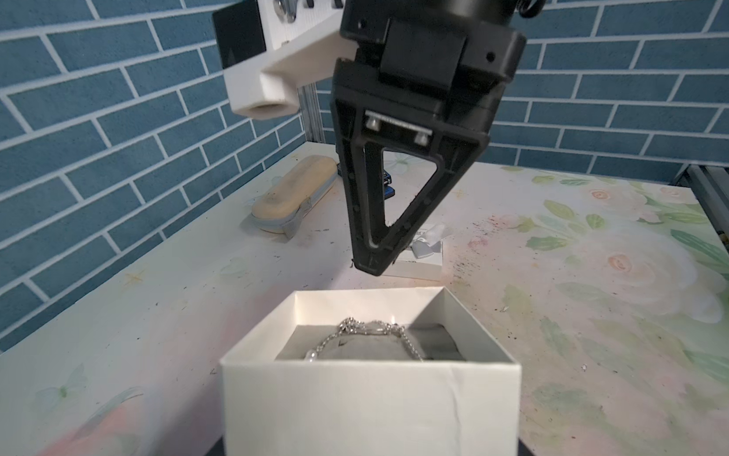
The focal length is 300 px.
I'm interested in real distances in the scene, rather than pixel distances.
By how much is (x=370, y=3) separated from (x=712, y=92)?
0.628 metres

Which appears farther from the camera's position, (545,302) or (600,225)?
(600,225)

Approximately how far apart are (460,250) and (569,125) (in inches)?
13.78

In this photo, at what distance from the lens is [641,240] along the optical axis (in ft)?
1.231

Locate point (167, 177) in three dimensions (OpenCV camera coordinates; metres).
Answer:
(-0.317, -0.074, 0.483)

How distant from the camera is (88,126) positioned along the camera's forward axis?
0.386m

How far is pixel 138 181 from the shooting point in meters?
0.447

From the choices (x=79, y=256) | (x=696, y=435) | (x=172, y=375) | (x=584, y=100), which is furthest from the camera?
(x=584, y=100)

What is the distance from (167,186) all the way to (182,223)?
0.064 metres

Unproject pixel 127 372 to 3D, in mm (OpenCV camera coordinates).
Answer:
(-236, 135, 289)

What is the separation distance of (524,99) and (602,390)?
469mm

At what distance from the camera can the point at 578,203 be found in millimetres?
447

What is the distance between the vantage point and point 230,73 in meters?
0.159

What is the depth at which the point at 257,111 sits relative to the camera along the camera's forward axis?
17.1cm

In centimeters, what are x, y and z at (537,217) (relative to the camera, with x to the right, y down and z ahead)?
(24.9, -1.3, 42.6)

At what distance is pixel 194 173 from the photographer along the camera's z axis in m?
0.522

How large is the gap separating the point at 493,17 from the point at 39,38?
47.8 centimetres

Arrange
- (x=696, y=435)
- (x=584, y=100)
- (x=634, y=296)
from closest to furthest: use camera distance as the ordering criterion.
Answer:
(x=696, y=435) → (x=634, y=296) → (x=584, y=100)

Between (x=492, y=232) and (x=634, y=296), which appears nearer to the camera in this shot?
(x=634, y=296)

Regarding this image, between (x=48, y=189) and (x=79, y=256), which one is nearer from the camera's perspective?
(x=48, y=189)

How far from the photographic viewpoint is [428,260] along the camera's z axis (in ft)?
1.117

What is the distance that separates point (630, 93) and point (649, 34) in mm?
74

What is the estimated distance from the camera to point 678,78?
456mm
